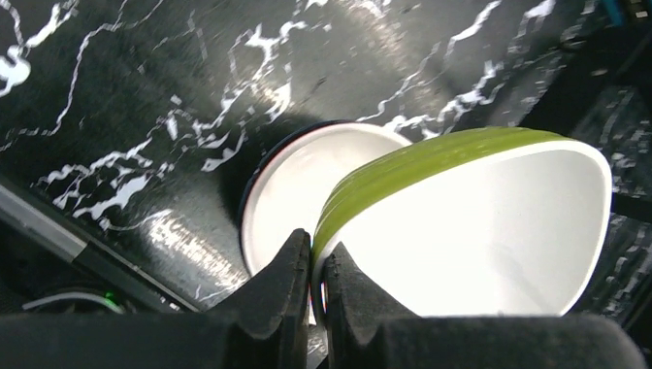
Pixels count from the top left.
Which is nearer to us in this shot, pixel <317, 230> or pixel <114, 121>?

pixel <317, 230>

From the camera, how far is pixel <364, 247> in inches?

6.7 inches

What's the depth of pixel <87, 228> in this frame in inches?

9.9 inches

